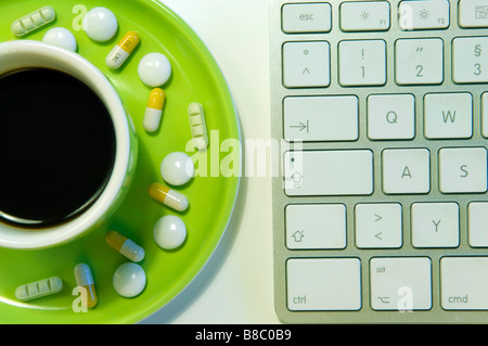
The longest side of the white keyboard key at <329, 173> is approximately 1 inch.
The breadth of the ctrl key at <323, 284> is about 1 inch.
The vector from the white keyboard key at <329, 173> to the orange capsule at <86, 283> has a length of 3 inches.
